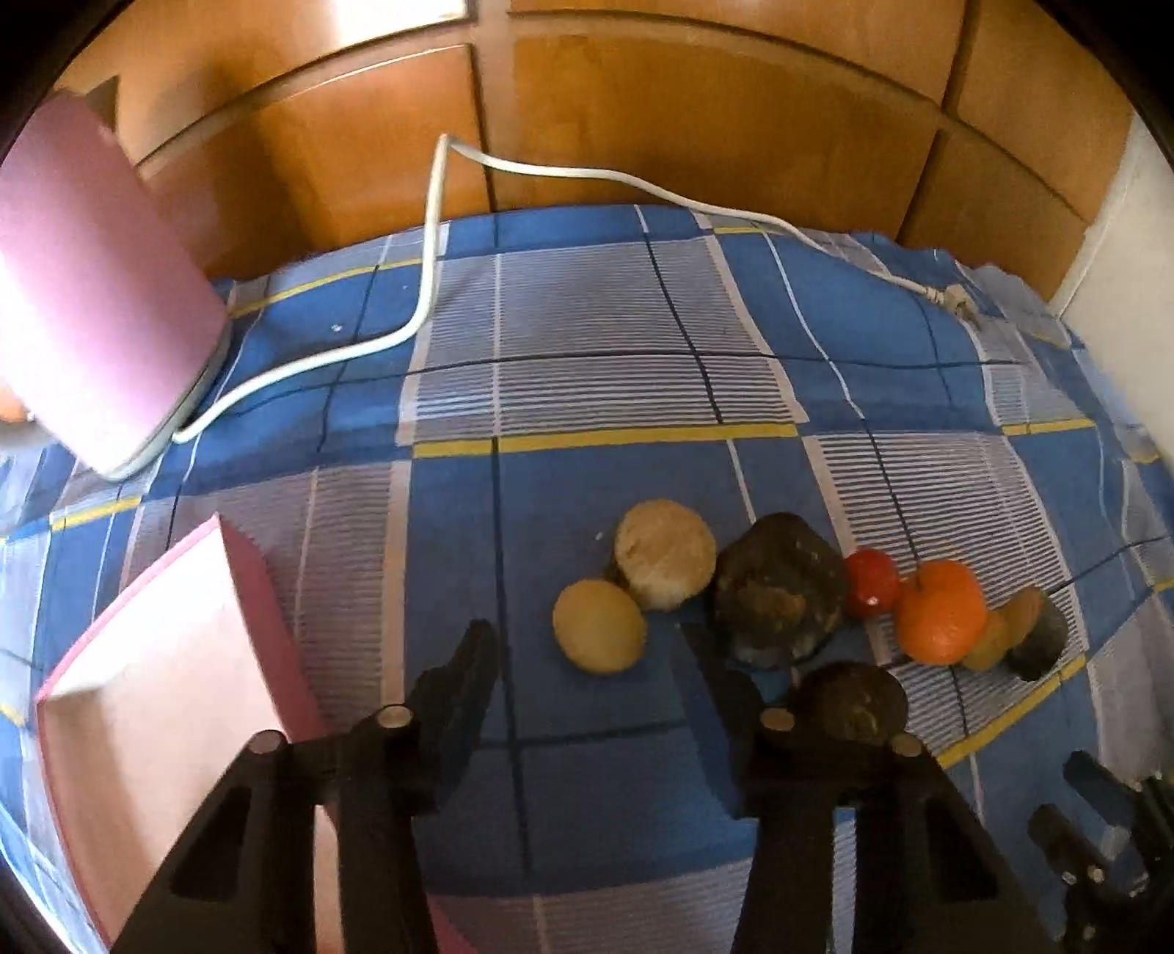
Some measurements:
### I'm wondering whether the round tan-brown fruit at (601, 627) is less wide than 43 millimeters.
Yep

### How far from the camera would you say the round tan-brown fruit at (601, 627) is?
Depth: 122 millimeters.

